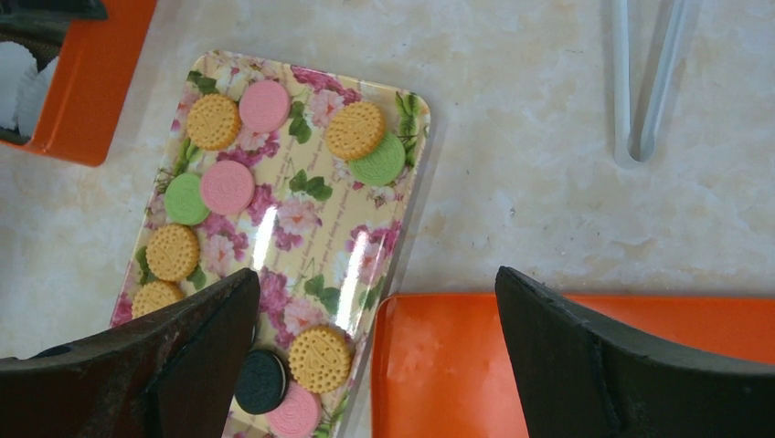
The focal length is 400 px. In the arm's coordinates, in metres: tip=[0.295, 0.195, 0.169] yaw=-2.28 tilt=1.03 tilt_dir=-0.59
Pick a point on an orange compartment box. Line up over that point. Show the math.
Orange compartment box: at (445, 394)
Where the gripper would land: (421, 278)
Offset right in the image ~ 0.016 m
Offset up in the image ~ -0.084 m
Image right, in the arm's axes = (cos(yaw), sin(yaw)) = (cos(-2.28), sin(-2.28)) = (-0.651, -0.759)
Image up, in the arm's axes = (-sin(yaw), cos(yaw)) = (0.759, -0.651)
Move = offset right * image right + offset up * image up = 0.016 * (-0.651, -0.759) + (-0.084) * (0.759, -0.651) = (-0.074, 0.043) m
New position = tip + move = (0.295, 0.195) + (-0.074, 0.043) = (0.221, 0.238) m
Length of the move = sqrt((-0.074)**2 + 0.043**2) = 0.086 m
Already lined up (within 0.02 m)? 0.086 >= 0.02, so no
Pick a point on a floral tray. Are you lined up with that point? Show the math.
Floral tray: at (315, 230)
Where the gripper would land: (421, 278)
Offset right in the image ~ -0.083 m
Offset up in the image ~ 0.038 m
Image right, in the arm's axes = (cos(yaw), sin(yaw)) = (cos(-2.28), sin(-2.28)) = (-0.651, -0.759)
Image up, in the arm's axes = (-sin(yaw), cos(yaw)) = (0.759, -0.651)
Move = offset right * image right + offset up * image up = -0.083 * (-0.651, -0.759) + 0.038 * (0.759, -0.651) = (0.083, 0.038) m
New position = tip + move = (0.295, 0.195) + (0.083, 0.038) = (0.378, 0.233) m
Length of the move = sqrt(0.083**2 + 0.038**2) = 0.091 m
Lined up (within 0.02 m)? 0.091 >= 0.02, so no
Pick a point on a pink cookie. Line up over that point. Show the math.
Pink cookie: at (227, 186)
Where the gripper would land: (421, 278)
Offset right in the image ~ -0.156 m
Offset up in the image ~ 0.074 m
Image right, in the arm's axes = (cos(yaw), sin(yaw)) = (cos(-2.28), sin(-2.28)) = (-0.651, -0.759)
Image up, in the arm's axes = (-sin(yaw), cos(yaw)) = (0.759, -0.651)
Move = offset right * image right + offset up * image up = -0.156 * (-0.651, -0.759) + 0.074 * (0.759, -0.651) = (0.158, 0.070) m
New position = tip + move = (0.295, 0.195) + (0.158, 0.070) = (0.453, 0.265) m
Length of the move = sqrt(0.158**2 + 0.070**2) = 0.173 m
Already lined up (within 0.02 m)? 0.173 >= 0.02, so no
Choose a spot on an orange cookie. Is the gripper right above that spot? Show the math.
Orange cookie: at (356, 128)
Where the gripper would land: (421, 278)
Offset right in the image ~ -0.044 m
Offset up in the image ~ 0.111 m
Image right, in the arm's axes = (cos(yaw), sin(yaw)) = (cos(-2.28), sin(-2.28)) = (-0.651, -0.759)
Image up, in the arm's axes = (-sin(yaw), cos(yaw)) = (0.759, -0.651)
Move = offset right * image right + offset up * image up = -0.044 * (-0.651, -0.759) + 0.111 * (0.759, -0.651) = (0.113, -0.039) m
New position = tip + move = (0.295, 0.195) + (0.113, -0.039) = (0.408, 0.156) m
Length of the move = sqrt(0.113**2 + (-0.039)**2) = 0.120 m
Lined up (within 0.02 m)? 0.120 >= 0.02, so no
